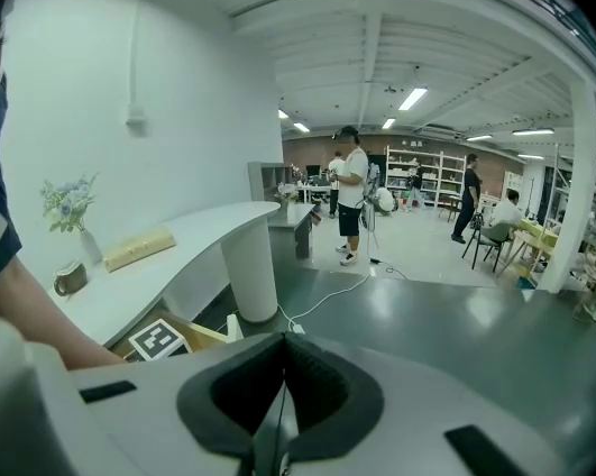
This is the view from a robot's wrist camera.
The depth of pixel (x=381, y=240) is 109.6 in.
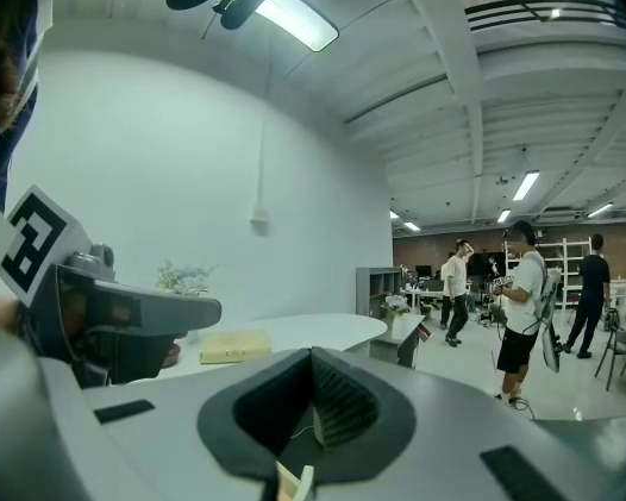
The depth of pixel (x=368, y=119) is 61.3 in.
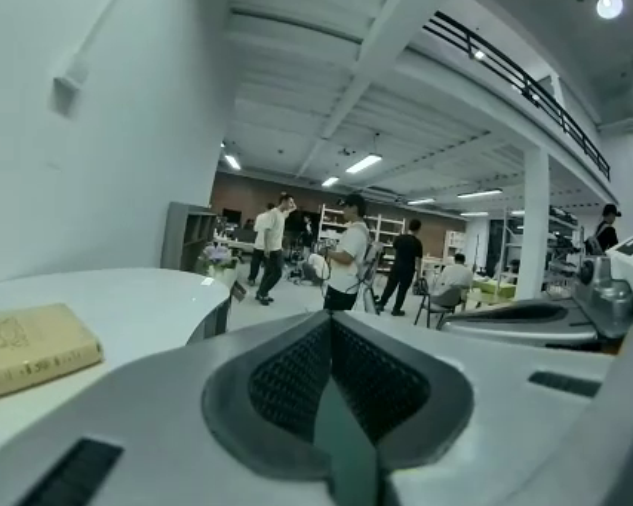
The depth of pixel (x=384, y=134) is 115.6 in.
